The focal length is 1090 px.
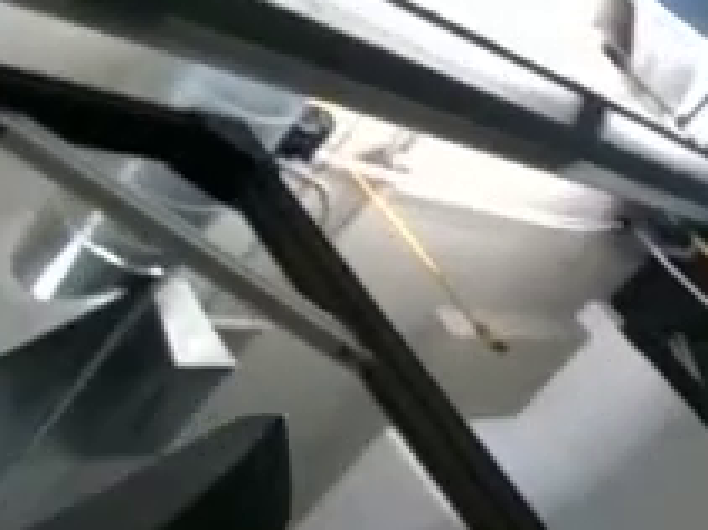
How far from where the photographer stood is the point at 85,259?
7.512 feet

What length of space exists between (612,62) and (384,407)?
2.971m

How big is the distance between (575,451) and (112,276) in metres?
2.983

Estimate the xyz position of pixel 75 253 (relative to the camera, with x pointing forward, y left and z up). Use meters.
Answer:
(2.288, 0.533, 0.022)

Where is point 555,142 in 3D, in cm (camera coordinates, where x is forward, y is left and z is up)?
(228.2, -42.8, 25.8)

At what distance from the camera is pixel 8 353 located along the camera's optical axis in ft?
7.733

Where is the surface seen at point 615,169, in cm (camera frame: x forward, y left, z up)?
(258.4, -63.3, 23.1)

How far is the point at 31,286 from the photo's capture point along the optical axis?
239.8cm

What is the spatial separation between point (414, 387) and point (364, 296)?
3.17 inches

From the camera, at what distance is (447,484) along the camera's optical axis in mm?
749

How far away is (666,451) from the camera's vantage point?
4500 millimetres

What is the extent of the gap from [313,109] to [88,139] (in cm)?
160.7

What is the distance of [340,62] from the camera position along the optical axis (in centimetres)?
169.8

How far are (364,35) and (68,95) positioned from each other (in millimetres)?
979

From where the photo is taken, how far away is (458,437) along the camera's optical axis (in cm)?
75.7

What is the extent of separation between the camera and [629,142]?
2.544 meters

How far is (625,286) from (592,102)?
3032 mm

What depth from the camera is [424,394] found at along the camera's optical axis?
77.4 cm
